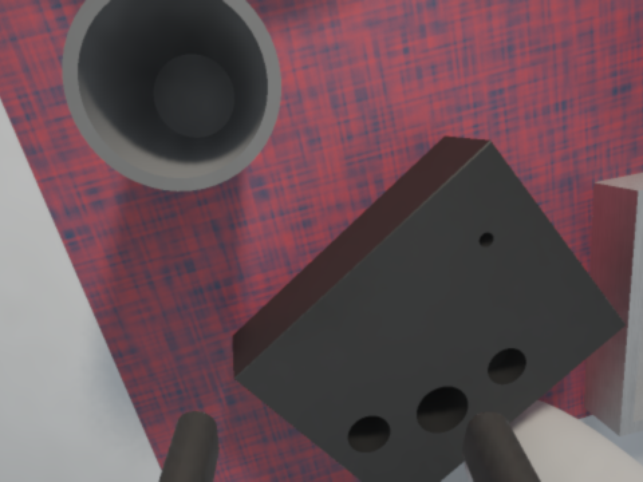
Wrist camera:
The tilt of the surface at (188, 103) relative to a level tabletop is 0 degrees.
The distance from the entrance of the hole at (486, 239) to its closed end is 0.7 centimeters.
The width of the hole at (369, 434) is 1.8 centimeters.
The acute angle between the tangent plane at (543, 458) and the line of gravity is 3 degrees.
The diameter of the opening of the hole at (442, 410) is 2.3 centimeters.
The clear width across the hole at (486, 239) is 0.6 centimeters.
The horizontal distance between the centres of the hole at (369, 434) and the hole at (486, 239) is 9.2 centimeters.
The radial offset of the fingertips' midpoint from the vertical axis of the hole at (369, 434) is 5.8 centimeters.
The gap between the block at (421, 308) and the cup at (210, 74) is 5.9 centimeters.
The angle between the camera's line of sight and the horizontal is 70 degrees.
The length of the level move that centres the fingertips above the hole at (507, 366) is 9.0 centimeters.
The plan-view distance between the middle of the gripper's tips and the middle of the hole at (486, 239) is 7.7 centimeters.
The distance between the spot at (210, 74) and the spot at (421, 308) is 12.0 centimeters.
